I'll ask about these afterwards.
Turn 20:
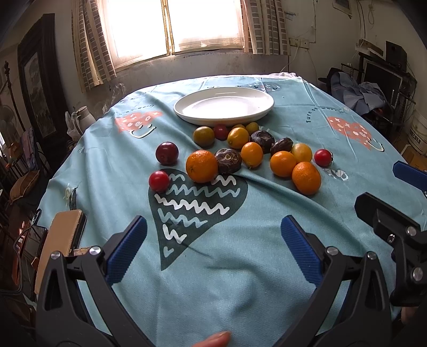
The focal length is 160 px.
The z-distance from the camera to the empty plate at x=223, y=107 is 42 cm.
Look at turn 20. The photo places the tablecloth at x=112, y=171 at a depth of 27 cm.
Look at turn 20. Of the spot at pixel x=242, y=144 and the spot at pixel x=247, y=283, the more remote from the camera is the spot at pixel x=242, y=144.
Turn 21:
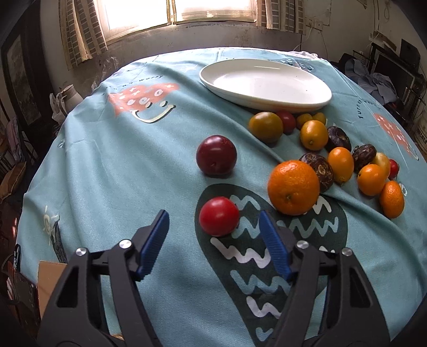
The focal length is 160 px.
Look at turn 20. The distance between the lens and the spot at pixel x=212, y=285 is 13 cm.
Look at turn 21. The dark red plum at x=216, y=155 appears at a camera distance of 15 cm.
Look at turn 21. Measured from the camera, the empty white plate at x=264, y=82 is 29 cm away.
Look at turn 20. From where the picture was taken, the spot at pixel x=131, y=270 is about 14 cm away.
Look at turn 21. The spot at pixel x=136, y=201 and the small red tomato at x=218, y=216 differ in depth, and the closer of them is the small red tomato at x=218, y=216.
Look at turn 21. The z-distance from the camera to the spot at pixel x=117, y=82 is 37 cm.
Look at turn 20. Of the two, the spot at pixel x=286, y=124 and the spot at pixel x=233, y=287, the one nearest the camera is the spot at pixel x=233, y=287.
